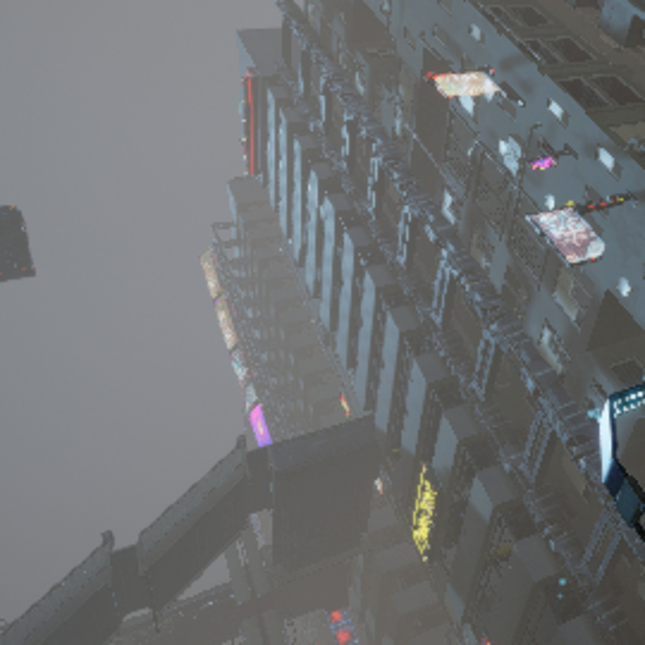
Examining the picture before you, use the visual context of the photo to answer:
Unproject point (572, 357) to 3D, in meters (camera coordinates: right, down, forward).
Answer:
(8.81, 1.23, 26.20)

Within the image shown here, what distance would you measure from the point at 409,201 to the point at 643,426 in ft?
43.9

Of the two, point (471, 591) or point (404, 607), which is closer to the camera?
point (471, 591)

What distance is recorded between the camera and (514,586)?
2800cm

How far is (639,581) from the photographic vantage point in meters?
25.3

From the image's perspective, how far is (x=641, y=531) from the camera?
25.4 ft

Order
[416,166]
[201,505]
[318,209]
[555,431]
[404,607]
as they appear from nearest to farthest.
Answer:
[555,431], [416,166], [201,505], [318,209], [404,607]

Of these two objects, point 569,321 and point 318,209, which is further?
point 318,209

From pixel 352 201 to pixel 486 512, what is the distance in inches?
697

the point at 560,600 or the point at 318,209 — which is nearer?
the point at 560,600

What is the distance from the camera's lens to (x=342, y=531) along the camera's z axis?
48542 millimetres

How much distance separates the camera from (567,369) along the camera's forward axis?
88.5 ft

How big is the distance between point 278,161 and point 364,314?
17.1m

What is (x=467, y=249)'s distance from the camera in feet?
96.9

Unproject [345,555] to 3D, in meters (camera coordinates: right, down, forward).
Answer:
(1.95, 13.83, 50.32)

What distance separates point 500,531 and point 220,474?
17.2m

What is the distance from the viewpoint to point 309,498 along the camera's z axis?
44725 mm

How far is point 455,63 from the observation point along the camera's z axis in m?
29.7

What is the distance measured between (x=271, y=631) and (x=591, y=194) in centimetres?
3930

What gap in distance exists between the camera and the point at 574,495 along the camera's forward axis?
28358 millimetres

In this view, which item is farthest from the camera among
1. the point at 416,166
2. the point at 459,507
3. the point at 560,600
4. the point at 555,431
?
the point at 416,166

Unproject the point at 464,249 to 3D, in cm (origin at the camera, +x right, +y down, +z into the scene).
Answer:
(564, -289, 2953)

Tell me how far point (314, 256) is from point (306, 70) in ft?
36.0
